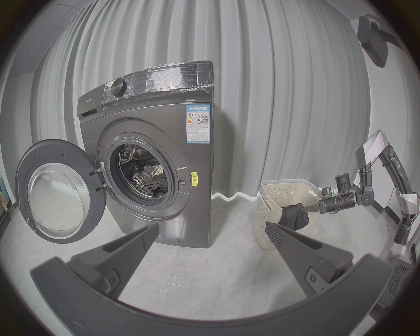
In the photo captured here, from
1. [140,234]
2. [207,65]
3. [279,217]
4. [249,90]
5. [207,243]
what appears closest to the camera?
[140,234]

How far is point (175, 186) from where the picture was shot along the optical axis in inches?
16.16

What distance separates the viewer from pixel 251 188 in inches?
39.65

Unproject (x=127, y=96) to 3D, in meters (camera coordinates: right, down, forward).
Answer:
(-0.254, -0.217, 0.266)

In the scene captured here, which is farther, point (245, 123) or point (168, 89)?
point (245, 123)

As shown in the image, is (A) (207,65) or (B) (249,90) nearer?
(A) (207,65)

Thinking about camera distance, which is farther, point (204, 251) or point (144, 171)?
point (144, 171)

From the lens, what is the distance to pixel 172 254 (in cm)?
53.9

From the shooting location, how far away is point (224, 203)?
0.97 metres

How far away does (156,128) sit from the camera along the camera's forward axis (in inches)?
12.74

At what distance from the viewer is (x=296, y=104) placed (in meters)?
0.73

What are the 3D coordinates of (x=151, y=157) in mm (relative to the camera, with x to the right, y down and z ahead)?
(-375, -61, 673)

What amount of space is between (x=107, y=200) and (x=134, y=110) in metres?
0.51

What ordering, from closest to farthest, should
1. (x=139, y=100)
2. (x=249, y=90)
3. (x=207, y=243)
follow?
(x=139, y=100)
(x=207, y=243)
(x=249, y=90)

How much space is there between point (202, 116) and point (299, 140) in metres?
0.96

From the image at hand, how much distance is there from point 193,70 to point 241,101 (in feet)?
1.88

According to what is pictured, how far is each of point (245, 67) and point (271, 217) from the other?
96.9 centimetres

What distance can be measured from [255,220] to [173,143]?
2.210ft

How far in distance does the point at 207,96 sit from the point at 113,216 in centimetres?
80.0

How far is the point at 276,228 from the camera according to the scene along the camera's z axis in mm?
81

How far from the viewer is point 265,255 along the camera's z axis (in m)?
0.52

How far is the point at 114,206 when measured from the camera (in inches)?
18.91

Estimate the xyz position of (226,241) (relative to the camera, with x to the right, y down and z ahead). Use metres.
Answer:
(0.102, 0.471, 0.633)
